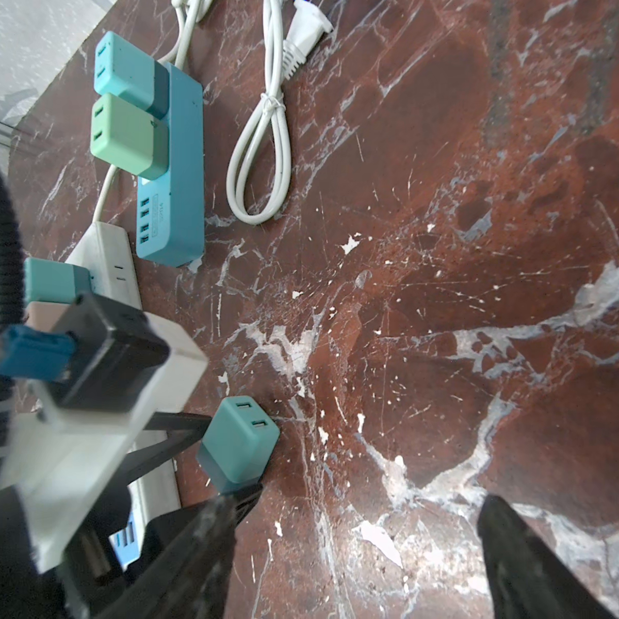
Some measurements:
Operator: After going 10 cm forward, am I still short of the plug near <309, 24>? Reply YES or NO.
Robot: YES
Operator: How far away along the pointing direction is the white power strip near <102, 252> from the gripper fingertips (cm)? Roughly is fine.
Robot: 26
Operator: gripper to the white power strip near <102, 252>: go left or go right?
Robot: left
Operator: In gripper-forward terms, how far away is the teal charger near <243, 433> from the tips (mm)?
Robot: 100
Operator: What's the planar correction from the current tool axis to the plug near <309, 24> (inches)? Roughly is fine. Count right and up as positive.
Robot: -1, 6
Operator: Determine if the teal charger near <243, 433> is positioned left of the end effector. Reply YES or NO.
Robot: YES
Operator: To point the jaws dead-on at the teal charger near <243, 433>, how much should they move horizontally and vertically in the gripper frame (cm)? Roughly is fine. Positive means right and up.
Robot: -6, -7
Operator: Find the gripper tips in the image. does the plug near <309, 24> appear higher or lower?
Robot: higher
